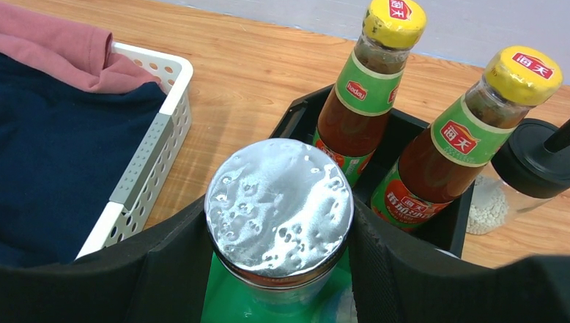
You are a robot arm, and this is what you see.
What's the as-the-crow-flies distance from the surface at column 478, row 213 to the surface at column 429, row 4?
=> about 272 millimeters
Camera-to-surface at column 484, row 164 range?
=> about 194 millimeters
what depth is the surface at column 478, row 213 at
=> about 281 millimeters
